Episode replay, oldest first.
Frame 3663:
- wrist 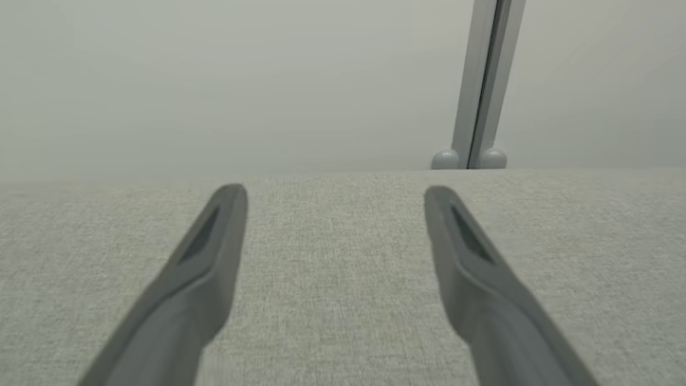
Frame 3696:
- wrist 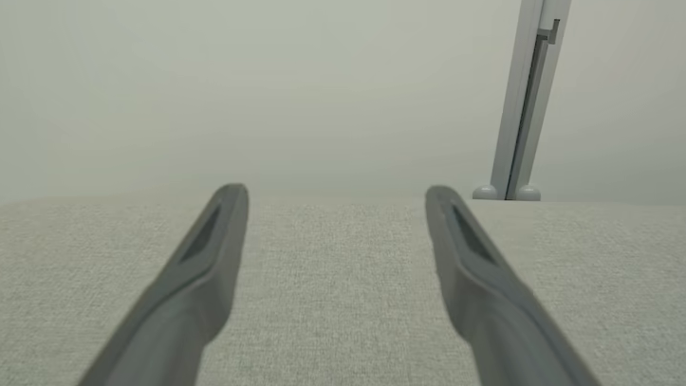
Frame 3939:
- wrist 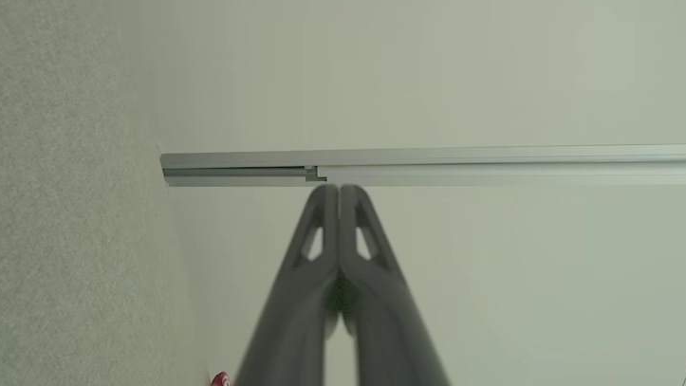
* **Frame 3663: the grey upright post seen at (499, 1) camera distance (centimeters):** 58.5
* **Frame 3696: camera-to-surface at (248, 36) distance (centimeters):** 66.5
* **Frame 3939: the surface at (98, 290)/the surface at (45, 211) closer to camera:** surface at (45, 211)
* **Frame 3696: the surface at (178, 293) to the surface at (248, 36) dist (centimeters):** 64.8
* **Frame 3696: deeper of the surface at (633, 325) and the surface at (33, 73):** surface at (33, 73)
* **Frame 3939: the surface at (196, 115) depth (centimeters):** 71.0
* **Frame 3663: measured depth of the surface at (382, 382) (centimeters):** 19.2
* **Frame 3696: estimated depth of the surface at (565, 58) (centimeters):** 66.4
